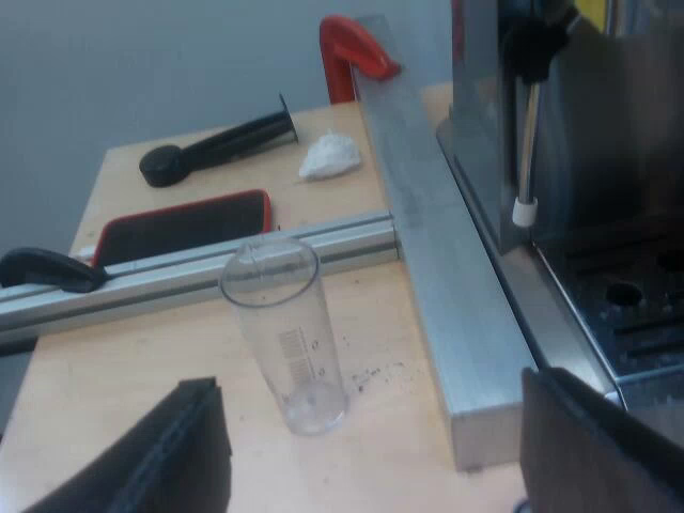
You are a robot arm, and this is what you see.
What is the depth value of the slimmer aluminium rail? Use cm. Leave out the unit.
48.4
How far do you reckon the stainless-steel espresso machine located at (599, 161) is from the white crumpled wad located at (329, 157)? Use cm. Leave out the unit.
27.8
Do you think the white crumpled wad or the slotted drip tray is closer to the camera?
slotted drip tray
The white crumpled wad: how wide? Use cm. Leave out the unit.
5.3
